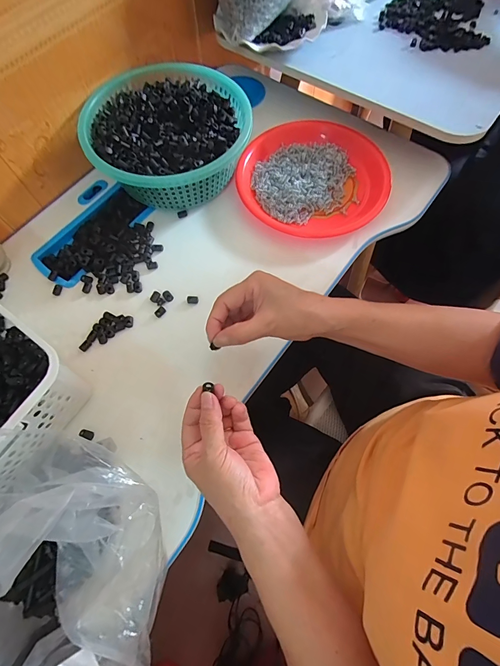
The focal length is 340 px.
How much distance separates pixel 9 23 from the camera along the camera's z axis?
1.365 ft

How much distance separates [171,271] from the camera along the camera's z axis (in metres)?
0.49

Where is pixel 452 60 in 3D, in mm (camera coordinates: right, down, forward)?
(348, -468, 582)

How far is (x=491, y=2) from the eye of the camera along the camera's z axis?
0.65 meters

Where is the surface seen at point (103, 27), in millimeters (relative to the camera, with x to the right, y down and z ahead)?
(-215, -448, 497)

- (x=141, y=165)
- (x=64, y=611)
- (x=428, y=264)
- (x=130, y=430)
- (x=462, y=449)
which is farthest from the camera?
(x=428, y=264)

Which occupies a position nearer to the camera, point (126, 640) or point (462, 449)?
point (462, 449)

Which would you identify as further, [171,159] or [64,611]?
[171,159]

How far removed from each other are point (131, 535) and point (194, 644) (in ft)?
2.81

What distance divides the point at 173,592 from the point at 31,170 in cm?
108.5

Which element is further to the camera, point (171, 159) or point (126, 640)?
point (171, 159)

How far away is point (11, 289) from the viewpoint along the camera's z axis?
19.90 inches

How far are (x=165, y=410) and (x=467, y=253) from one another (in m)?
0.74

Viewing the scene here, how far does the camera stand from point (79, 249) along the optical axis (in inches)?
19.65

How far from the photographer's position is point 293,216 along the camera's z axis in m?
0.51

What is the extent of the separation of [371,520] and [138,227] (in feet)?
1.59

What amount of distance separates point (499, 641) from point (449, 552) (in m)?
0.05

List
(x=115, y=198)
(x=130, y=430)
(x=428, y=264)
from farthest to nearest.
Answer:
(x=428, y=264)
(x=115, y=198)
(x=130, y=430)

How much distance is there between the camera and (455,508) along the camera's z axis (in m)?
0.22

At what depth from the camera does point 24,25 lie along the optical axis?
41.7 cm

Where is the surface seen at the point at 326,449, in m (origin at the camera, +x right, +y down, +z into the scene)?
(0.117, 0.178, 0.519)

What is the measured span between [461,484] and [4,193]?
656 millimetres

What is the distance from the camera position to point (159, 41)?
1.878 feet
